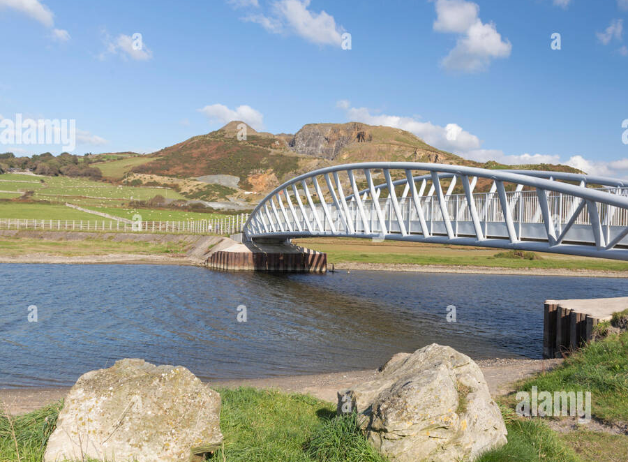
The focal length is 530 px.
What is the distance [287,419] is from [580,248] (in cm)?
1343

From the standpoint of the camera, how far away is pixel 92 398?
6.04m

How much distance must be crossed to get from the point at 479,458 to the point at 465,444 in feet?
0.78

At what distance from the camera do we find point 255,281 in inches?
1866

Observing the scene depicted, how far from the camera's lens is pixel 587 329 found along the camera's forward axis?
15994 mm

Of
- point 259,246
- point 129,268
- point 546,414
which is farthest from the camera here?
point 259,246

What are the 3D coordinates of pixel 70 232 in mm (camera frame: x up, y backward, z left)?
(-291, -67045, 29742)

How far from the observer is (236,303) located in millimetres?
32821

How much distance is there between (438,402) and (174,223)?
74966 mm

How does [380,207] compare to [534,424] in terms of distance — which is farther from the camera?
[380,207]

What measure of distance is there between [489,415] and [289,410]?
450cm

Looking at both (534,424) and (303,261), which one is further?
(303,261)

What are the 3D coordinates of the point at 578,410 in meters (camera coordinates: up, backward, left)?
(-2.92, -8.24, -4.29)

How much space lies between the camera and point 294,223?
51751 mm

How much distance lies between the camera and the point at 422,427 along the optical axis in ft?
18.0

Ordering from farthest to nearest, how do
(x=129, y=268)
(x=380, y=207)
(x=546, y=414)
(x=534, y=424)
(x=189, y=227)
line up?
(x=189, y=227)
(x=129, y=268)
(x=380, y=207)
(x=546, y=414)
(x=534, y=424)

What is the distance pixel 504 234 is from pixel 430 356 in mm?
18740

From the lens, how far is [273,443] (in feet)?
22.3

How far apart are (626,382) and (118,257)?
54.5 m

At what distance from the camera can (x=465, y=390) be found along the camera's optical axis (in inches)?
237

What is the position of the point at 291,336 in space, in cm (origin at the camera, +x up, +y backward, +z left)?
(-464, -2331, 98)

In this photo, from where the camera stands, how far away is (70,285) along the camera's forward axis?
36.8 m

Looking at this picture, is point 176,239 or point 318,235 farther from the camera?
point 176,239
